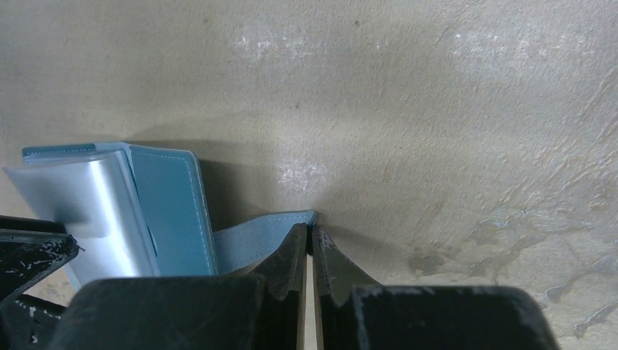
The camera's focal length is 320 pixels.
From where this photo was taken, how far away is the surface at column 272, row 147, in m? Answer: 0.151 meters.
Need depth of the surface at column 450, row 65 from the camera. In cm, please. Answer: 12.0 centimeters.
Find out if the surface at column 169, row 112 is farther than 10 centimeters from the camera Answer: Yes.
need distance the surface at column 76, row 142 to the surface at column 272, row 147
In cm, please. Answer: 12.5 centimeters.
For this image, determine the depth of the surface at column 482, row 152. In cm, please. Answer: 12.7 centimeters.
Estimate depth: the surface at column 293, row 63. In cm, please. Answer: 13.6 centimeters.
